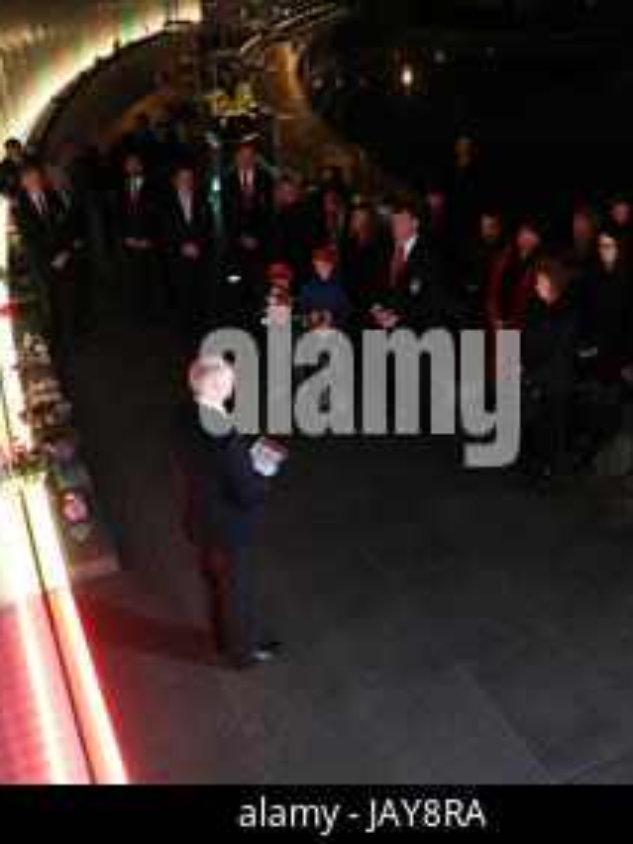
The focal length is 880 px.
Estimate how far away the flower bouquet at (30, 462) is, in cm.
565.2
